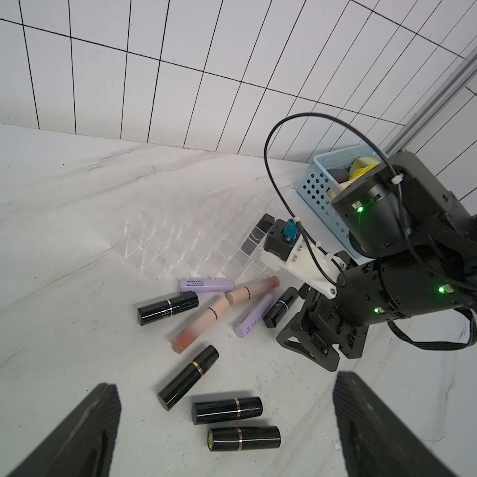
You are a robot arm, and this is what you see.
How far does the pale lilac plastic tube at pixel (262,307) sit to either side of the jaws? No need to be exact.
Roughly 8 centimeters right for the pale lilac plastic tube at pixel (262,307).

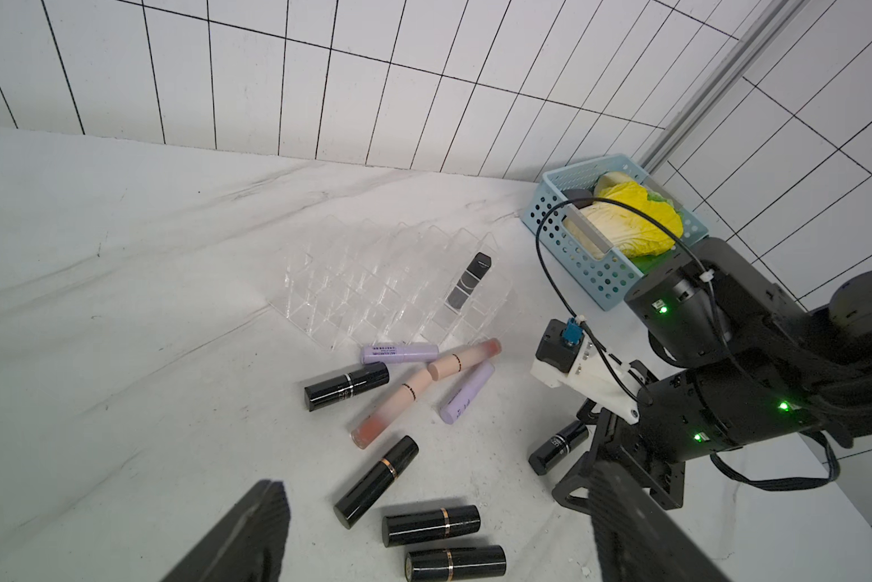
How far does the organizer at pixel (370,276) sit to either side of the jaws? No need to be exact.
Roughly 5 centimeters left for the organizer at pixel (370,276).

